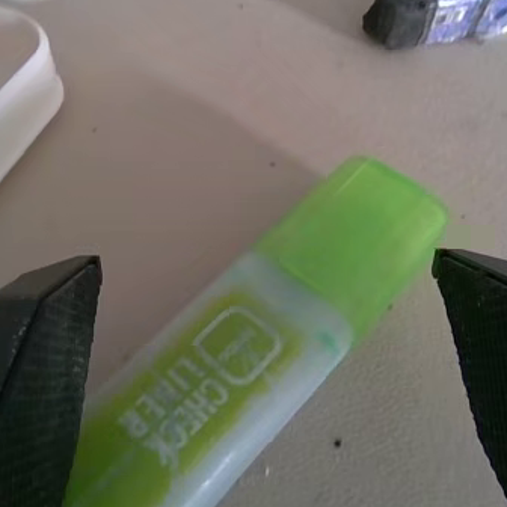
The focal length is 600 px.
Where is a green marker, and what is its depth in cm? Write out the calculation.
Pixel: (261, 329)
Endpoints: (166, 326), (281, 428)
Apparent span = √((281 - 166)² + (428 - 326)²) = 154 px
Real span ≈ 2.6 cm
Distance from the camera = focal length · real span / apparent span = 600 · 2.6 / 154 = 10.1 cm
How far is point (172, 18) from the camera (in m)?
0.183
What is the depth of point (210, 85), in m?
0.166
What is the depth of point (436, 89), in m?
0.167
